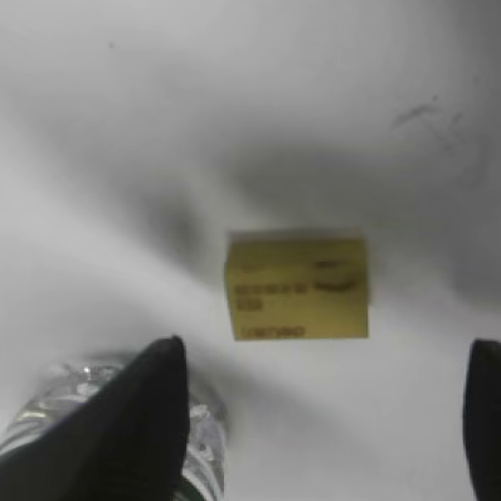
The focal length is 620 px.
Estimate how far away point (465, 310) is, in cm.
15.5
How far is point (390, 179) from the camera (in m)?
0.14
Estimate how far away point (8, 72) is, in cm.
12.8
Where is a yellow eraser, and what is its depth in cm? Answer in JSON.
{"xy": [298, 286], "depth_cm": 14.0}
